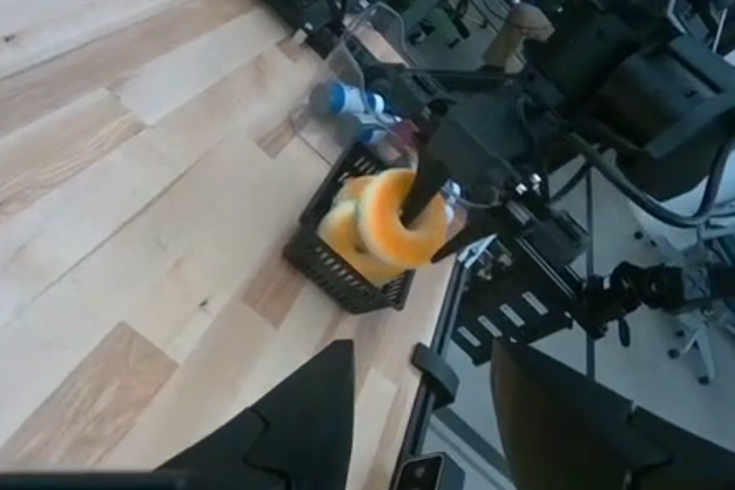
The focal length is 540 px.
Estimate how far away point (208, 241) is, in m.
0.414
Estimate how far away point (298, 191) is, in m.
0.514
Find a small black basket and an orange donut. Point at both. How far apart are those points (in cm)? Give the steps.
Small black basket: at (308, 253), depth ≈ 44.4 cm
Orange donut: at (401, 245), depth ≈ 42.2 cm
Gap in the image plane ≈ 7.6 cm
Depth gap = 44.4 − 42.2 = 2.2 cm
Straight-line distance = √(gap in the image plane² + depth gap²) = √(7.6² + 2.2²) = 7.9 cm
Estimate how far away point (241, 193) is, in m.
0.462
